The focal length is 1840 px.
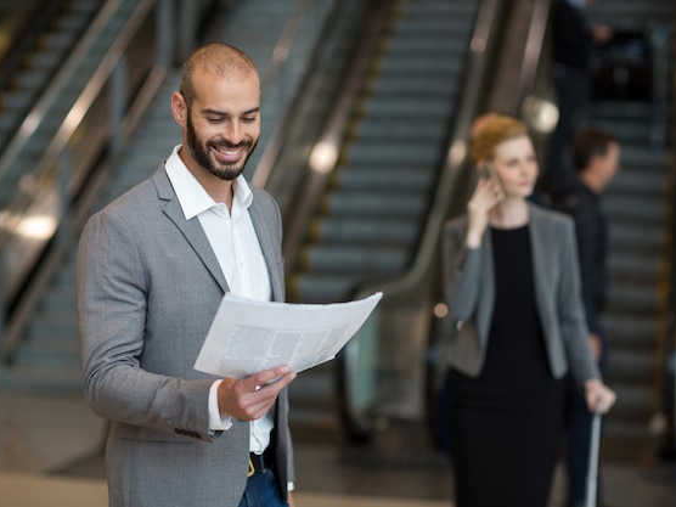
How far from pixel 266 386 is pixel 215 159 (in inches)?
19.3

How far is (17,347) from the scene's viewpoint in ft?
49.9

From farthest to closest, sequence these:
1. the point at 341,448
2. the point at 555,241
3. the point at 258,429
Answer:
the point at 341,448 > the point at 555,241 > the point at 258,429

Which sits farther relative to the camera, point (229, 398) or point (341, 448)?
point (341, 448)

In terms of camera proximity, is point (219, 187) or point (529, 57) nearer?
point (219, 187)

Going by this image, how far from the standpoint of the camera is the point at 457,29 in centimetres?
1953

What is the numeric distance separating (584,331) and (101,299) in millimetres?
3063

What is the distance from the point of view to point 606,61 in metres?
19.1

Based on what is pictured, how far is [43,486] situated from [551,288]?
4169 millimetres

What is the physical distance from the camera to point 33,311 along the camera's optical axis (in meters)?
15.7

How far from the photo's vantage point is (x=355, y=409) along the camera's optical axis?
11044mm

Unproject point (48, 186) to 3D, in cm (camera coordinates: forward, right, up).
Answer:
(1615, -254, 59)

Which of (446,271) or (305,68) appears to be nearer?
(446,271)

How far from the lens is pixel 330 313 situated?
309 centimetres

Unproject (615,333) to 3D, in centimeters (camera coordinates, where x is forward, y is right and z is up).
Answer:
(1320, 200, -58)

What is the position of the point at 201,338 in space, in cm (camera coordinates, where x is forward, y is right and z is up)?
(331, -25, -15)

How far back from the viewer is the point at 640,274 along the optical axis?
558 inches

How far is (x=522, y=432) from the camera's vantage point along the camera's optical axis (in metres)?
5.97

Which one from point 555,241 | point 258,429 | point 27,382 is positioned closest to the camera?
point 258,429

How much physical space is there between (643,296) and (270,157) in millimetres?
3419

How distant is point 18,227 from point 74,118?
1.32m

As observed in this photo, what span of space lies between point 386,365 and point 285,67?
6.61 metres

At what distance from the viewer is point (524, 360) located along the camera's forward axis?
5.94m
